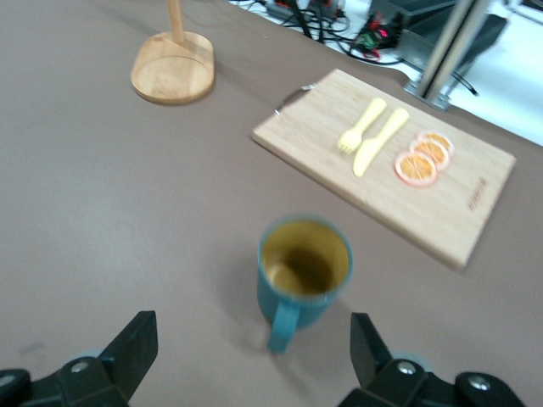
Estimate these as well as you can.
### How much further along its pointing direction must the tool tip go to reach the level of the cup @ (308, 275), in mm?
approx. 201mm

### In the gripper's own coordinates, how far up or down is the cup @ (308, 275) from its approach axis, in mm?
down by 32mm

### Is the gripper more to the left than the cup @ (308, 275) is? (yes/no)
yes

